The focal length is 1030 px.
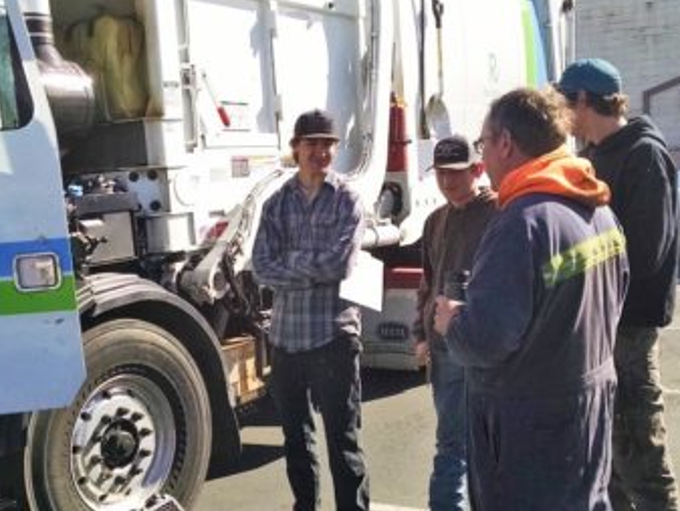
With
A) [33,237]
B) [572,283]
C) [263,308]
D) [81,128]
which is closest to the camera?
[572,283]

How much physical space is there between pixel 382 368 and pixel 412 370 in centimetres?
23

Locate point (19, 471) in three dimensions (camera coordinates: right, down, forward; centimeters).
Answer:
(-122, 82, 393)

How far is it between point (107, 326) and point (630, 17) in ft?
62.8

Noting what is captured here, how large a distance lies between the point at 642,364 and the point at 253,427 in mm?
3687

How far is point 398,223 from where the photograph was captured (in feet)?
22.5

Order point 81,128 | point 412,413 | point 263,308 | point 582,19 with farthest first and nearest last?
point 582,19 > point 412,413 > point 263,308 > point 81,128

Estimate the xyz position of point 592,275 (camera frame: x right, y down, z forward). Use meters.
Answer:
(0.67, 0.05, 2.73)

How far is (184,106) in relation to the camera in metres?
4.95

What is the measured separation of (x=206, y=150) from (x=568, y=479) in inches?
116

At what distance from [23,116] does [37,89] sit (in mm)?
109

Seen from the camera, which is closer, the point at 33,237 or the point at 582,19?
the point at 33,237

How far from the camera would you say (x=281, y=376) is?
4.44 metres

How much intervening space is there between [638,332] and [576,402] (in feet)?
3.13

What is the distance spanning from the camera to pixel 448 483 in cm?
448

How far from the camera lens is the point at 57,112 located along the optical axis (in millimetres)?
4257

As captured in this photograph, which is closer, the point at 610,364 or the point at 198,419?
the point at 610,364

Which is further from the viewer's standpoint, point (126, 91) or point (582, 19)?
point (582, 19)

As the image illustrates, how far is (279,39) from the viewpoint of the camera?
5775mm

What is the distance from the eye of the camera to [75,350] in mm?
3546

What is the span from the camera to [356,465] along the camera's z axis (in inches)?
173

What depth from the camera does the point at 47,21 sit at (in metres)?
4.35

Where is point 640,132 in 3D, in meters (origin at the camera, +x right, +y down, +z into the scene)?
(1.04, -0.42, 3.54)
